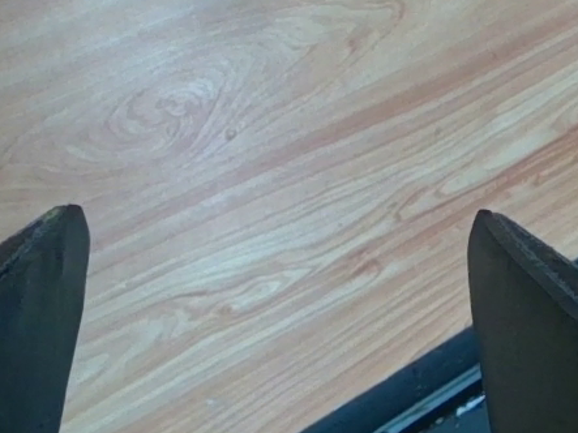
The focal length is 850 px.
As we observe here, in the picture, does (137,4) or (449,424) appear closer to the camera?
(137,4)

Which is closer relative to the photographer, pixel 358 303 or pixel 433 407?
pixel 358 303

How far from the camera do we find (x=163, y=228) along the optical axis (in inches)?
13.81

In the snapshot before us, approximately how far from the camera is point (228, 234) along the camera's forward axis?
0.36m

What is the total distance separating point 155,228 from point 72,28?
0.289 ft

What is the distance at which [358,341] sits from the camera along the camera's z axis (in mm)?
409

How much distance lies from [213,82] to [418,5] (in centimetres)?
10.5

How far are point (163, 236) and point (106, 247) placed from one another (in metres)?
0.02

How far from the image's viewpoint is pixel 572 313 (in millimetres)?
99

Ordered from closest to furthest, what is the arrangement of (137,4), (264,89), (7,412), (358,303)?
(7,412), (137,4), (264,89), (358,303)

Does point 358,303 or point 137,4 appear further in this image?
point 358,303

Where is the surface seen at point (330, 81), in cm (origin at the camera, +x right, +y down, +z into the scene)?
(1.8, -6.0, 36.8)

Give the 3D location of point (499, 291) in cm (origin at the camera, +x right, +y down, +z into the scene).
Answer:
(3.2, 1.1, 13.1)

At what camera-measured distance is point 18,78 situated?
310mm

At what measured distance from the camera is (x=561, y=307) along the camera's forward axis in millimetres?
102

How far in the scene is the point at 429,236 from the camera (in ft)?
1.36

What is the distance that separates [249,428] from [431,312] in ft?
0.34

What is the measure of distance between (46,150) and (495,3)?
21.9 centimetres

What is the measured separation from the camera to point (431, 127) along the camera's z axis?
398 millimetres

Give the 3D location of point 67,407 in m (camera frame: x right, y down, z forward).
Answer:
(-0.090, 0.077, 0.352)

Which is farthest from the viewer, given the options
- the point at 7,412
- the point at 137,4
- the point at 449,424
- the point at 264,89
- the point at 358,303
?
the point at 449,424

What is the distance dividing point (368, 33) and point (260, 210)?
0.301ft

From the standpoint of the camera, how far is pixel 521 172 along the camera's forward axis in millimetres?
430
